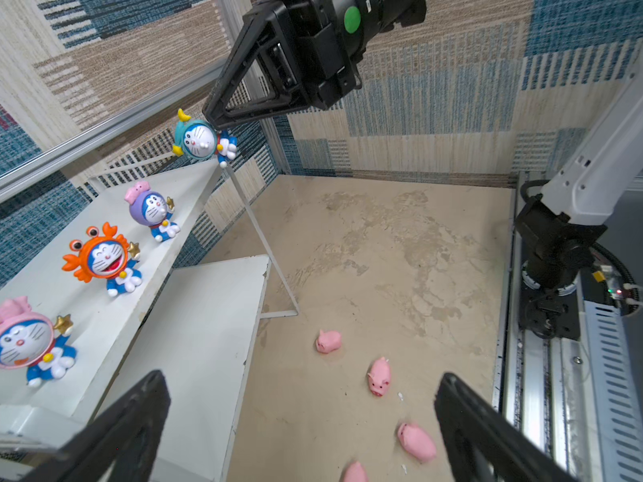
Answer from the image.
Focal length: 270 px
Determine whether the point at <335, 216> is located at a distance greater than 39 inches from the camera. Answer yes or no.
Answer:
no
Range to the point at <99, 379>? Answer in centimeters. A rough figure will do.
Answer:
16 centimeters
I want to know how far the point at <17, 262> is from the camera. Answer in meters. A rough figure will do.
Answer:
0.46 meters
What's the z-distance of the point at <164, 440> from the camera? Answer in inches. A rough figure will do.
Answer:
11 inches
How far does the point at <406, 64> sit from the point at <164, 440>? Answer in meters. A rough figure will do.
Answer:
0.77 meters
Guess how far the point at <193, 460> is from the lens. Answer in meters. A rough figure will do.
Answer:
0.27 meters
